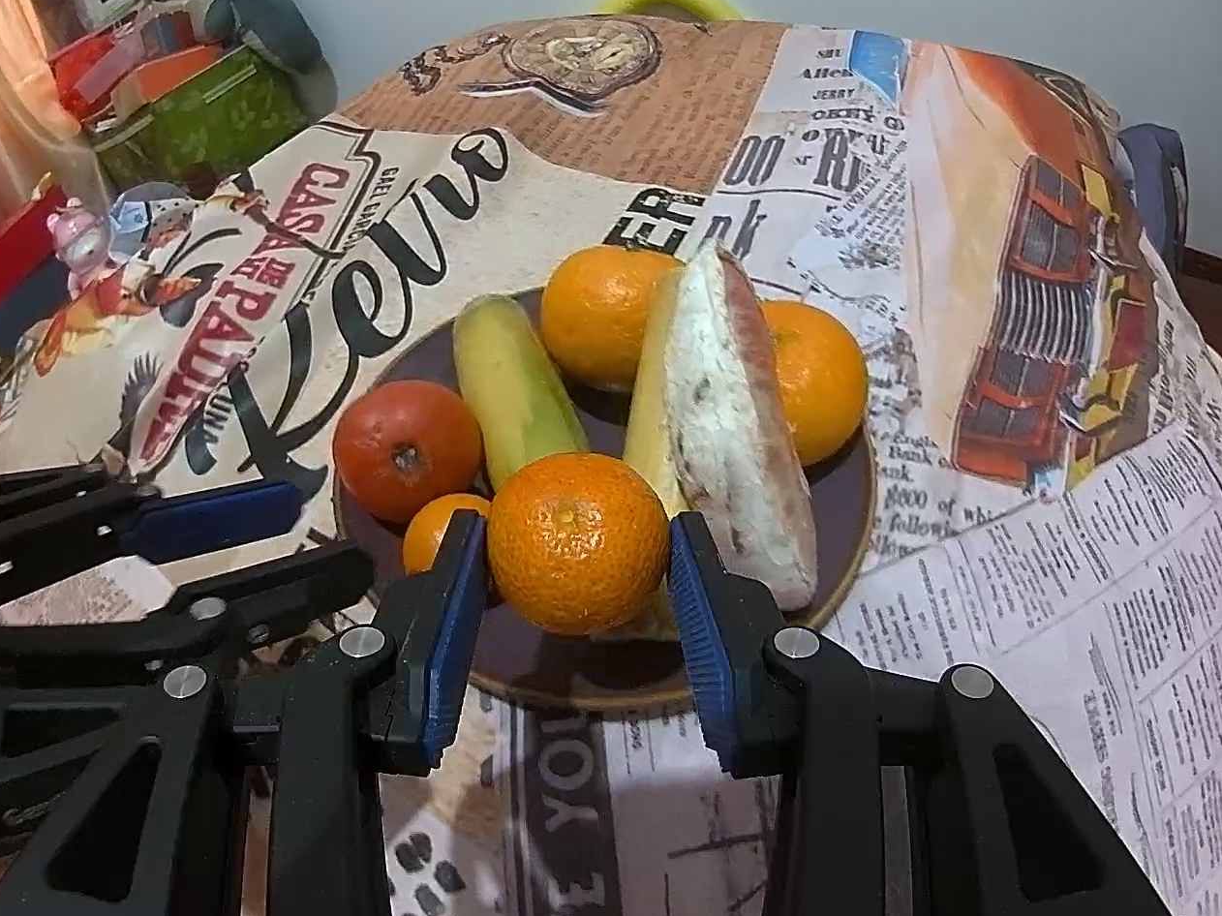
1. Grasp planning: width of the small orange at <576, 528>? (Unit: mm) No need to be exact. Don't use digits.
Thirty-four millimetres
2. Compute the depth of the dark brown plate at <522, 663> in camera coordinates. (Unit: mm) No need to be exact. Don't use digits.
One hundred fifty-five millimetres
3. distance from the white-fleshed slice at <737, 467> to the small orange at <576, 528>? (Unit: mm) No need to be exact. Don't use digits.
Forty-five millimetres
